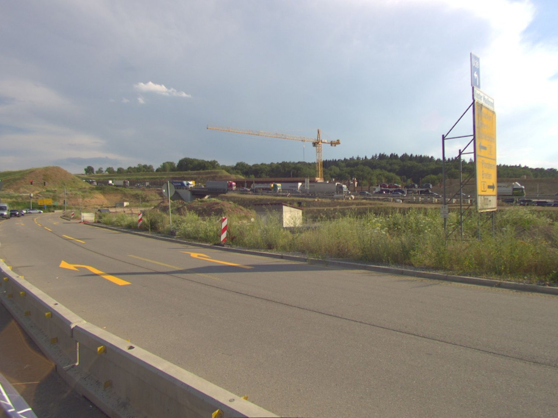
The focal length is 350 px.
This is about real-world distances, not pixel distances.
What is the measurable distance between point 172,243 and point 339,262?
9.85 m

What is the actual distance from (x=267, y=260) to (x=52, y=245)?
11399 mm

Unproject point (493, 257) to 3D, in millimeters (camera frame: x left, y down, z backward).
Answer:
(-5200, 1160, -8563)

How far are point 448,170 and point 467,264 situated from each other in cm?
322

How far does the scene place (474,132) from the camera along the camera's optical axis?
9.85m

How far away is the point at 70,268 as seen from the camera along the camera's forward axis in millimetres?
9282

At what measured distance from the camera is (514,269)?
8.19 m

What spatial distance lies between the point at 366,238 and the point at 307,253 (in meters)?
2.33

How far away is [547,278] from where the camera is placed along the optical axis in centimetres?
735

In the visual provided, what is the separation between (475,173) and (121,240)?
16.6 metres

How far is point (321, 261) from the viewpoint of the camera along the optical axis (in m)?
10.1

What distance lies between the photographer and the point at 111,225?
92.7 feet

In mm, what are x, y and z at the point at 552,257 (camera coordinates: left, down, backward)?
(-6004, 1030, -7769)

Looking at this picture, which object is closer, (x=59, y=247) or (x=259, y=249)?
(x=259, y=249)

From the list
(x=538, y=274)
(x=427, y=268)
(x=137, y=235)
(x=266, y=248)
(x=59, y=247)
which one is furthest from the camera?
(x=137, y=235)

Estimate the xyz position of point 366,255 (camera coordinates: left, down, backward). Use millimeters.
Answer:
(-2564, 1337, -10269)

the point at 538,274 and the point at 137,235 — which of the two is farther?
the point at 137,235

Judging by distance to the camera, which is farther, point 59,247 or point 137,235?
point 137,235

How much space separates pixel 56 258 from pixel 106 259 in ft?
5.70

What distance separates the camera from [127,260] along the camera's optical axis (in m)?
10.9

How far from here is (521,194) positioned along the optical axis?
261 feet

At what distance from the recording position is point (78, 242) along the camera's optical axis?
57.4 ft

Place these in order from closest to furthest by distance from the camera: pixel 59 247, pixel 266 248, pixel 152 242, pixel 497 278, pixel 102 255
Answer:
pixel 497 278
pixel 102 255
pixel 266 248
pixel 59 247
pixel 152 242
